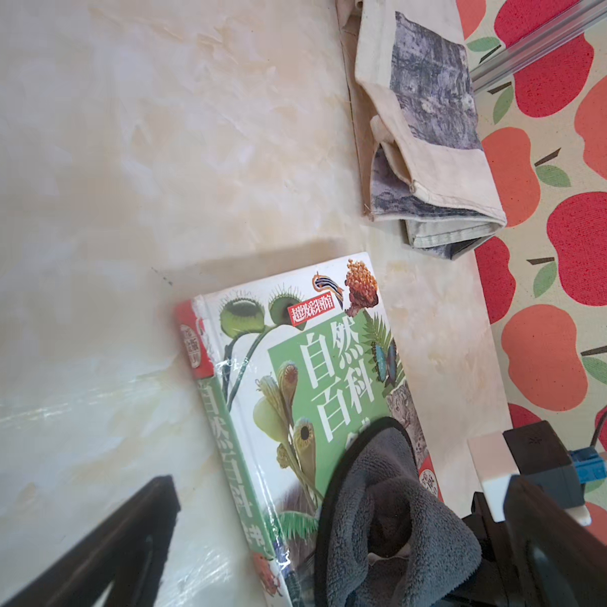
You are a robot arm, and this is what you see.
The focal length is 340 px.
**Question:** Quick sanity check: is the book at (x=322, y=357) closer than 10 inches to the end effector tips? (yes/no)
**Answer:** yes

